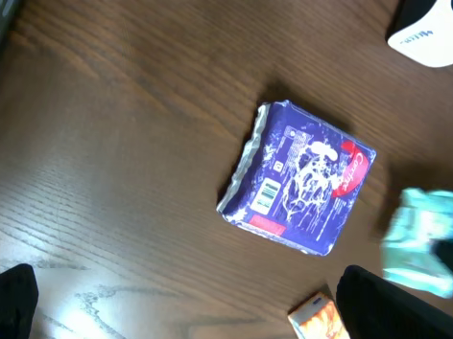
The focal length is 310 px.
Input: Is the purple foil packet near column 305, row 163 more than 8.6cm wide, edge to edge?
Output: yes
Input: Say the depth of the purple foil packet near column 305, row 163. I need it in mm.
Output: 300mm
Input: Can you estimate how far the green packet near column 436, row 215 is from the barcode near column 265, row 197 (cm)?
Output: 20.3cm
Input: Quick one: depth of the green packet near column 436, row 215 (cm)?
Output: 33.6cm
